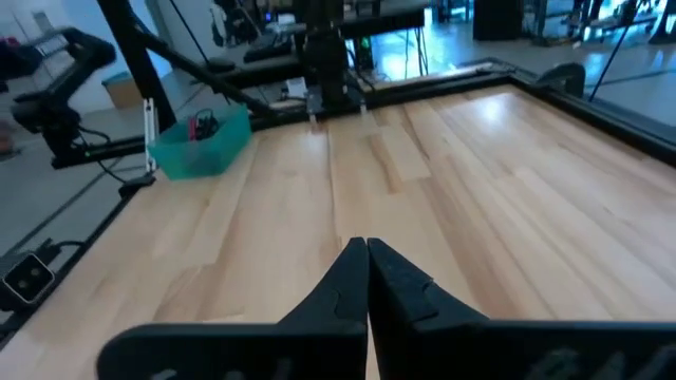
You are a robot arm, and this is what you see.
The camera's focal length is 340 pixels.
farthest of point (x=480, y=48) and point (x=604, y=133) = point (x=480, y=48)
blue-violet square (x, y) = can't see any blue-violet square
closer to camera (point (x=153, y=204) vs point (x=412, y=196)) = point (x=412, y=196)
the tray depth (centimetres) = 55.2
